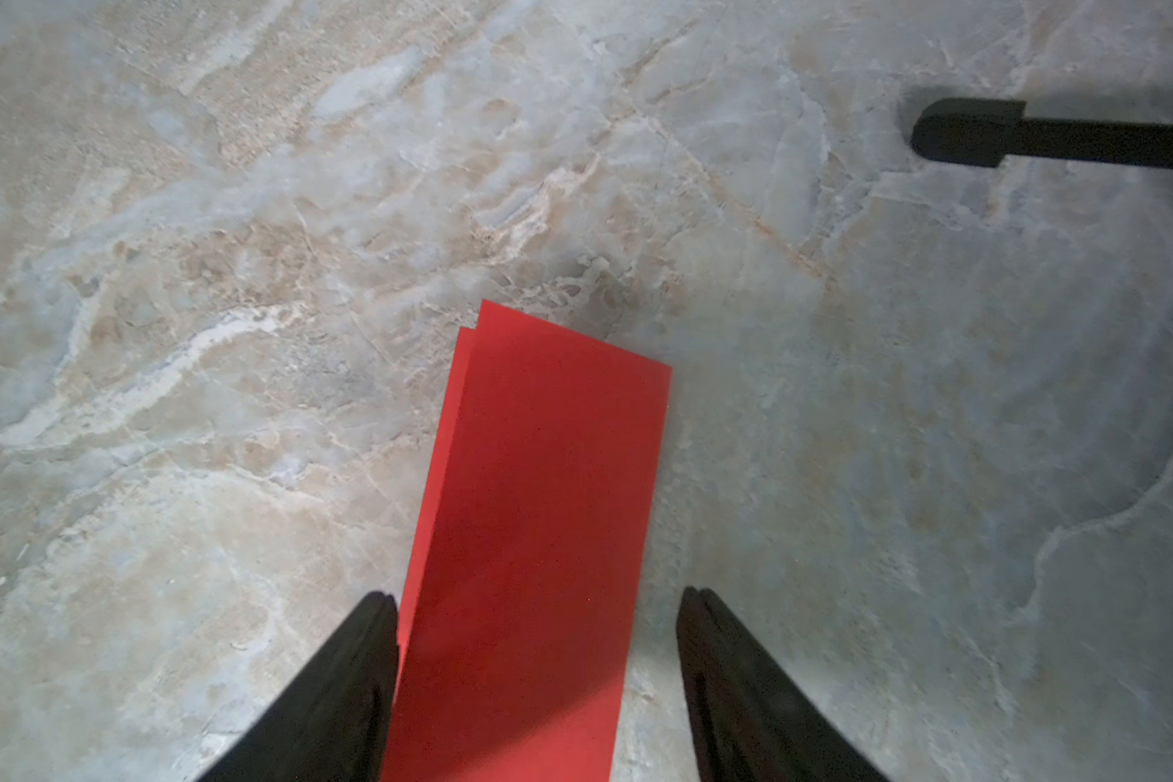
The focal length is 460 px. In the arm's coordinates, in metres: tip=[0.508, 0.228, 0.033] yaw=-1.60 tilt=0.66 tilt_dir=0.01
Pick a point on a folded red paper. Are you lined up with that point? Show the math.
Folded red paper: at (532, 530)
Going straight down, the gripper lands at: (537, 591)
Gap right in the image ≈ 0.000 m
Gap up in the image ≈ 0.017 m
Image right, in the arm's axes = (cos(yaw), sin(yaw)) = (cos(-1.60), sin(-1.60)) = (-0.029, -1.000)
Image up, in the arm's axes = (-sin(yaw), cos(yaw)) = (1.000, -0.029)
Move = gap right × image right + gap up × image up = 0.000 × (-0.029, -1.000) + 0.017 × (1.000, -0.029) = (0.017, 0.000) m
Goal = tip + move = (0.508, 0.228) + (0.017, 0.000) = (0.525, 0.228) m
Length of the move = √(0.017² + 0.000²) = 0.017 m
Lined up (within 0.02 m)? 0.017 < 0.02, so yes
